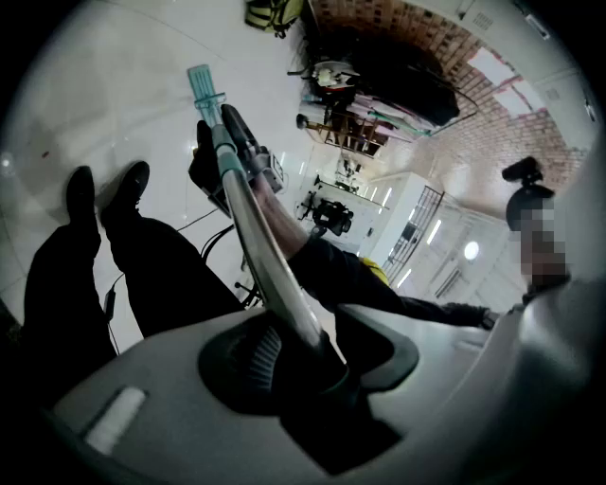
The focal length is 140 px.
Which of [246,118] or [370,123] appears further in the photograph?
[370,123]

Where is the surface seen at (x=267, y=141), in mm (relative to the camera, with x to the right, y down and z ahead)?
(-302, -848, 1041)

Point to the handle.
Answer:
[257, 228]

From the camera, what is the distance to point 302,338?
7.2 cm

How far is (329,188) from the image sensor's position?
305.2 centimetres

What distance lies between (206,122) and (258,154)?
0.376 feet

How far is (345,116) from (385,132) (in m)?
0.499

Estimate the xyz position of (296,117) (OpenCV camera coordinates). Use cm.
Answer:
(-6.7, -127.7, 119.5)

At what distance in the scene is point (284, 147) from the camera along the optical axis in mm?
1329

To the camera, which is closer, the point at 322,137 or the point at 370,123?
the point at 370,123

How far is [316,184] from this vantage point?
119.61 inches

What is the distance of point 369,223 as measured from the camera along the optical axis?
335.9 centimetres

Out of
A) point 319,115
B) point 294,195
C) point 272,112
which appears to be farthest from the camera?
point 294,195

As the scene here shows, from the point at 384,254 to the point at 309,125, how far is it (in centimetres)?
409.6

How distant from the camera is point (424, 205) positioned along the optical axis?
3.410m

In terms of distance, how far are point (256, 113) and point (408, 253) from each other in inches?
208.18

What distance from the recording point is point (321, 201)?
2.910 meters

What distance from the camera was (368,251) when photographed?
422.3cm
